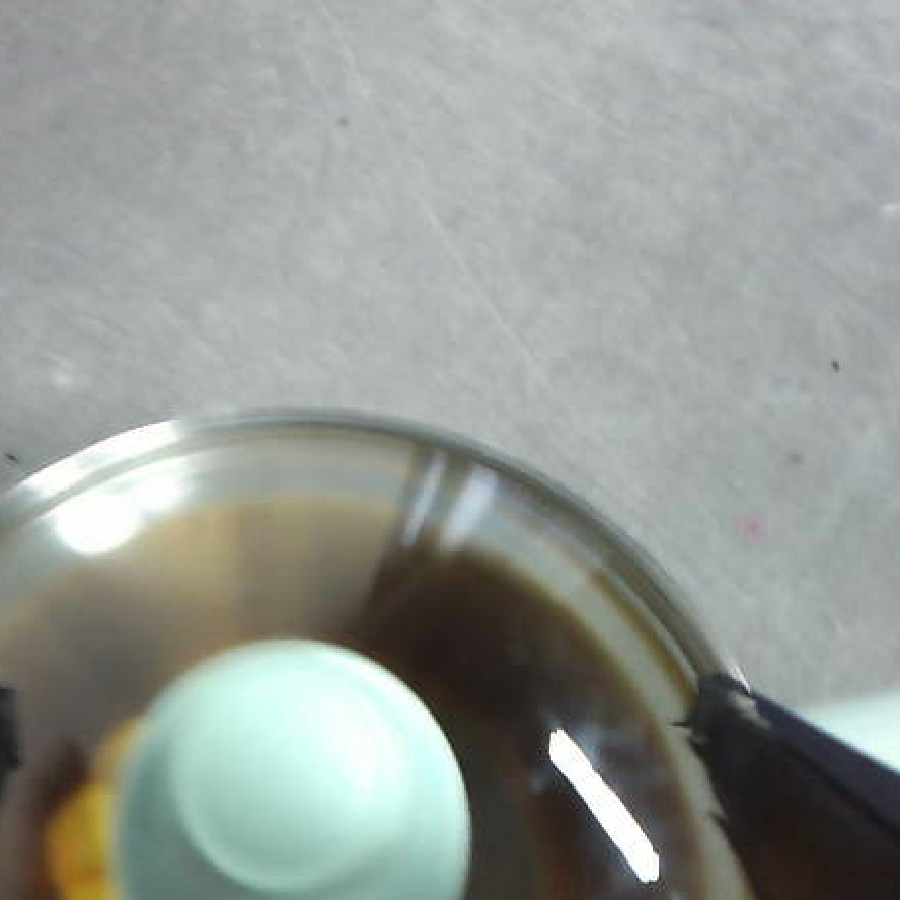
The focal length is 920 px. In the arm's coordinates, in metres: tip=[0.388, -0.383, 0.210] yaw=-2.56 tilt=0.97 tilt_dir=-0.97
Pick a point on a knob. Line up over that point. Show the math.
Knob: pixel (296, 813)
Where the gripper would land: (365, 708)
Gap right in the picture ≈ -0.007 m
Gap up in the picture ≈ -0.017 m
Picture right, in the arm's axes = (cos(yaw), sin(yaw)) = (cos(-2.56), sin(-2.56)) = (-0.836, -0.549)
Picture up, in the arm's axes = (-sin(yaw), cos(yaw)) = (0.549, -0.836)
Move = gap right × picture right + gap up × picture up = -0.007 × (-0.836, -0.549) + (-0.017) × (0.549, -0.836) = (-0.003, 0.018) m
Goal = tip + move = (0.388, -0.383) + (-0.003, 0.018) = (0.385, -0.365) m
Distance to move = √((-0.003)² + 0.018²) = 0.018 m
Already lined up (within 0.02 m)? 0.018 < 0.02, so yes
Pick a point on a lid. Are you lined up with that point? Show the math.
Lid: pixel (505, 611)
Where the gripper would land: (365, 708)
Gap right in the picture ≈ 0.025 m
Gap up in the picture ≈ 0.030 m
Picture right, in the arm's axes = (cos(yaw), sin(yaw)) = (cos(-2.56), sin(-2.56)) = (-0.836, -0.549)
Picture up, in the arm's axes = (-sin(yaw), cos(yaw)) = (0.549, -0.836)
Move = gap right × picture right + gap up × picture up = 0.025 × (-0.836, -0.549) + 0.030 × (0.549, -0.836) = (-0.004, -0.039) m
Goal = tip + move = (0.388, -0.383) + (-0.004, -0.039) = (0.384, -0.422) m
Distance to move = √((-0.004)² + (-0.039)²) = 0.039 m
Lined up (within 0.02 m)? 0.039 ≥ 0.02, so no
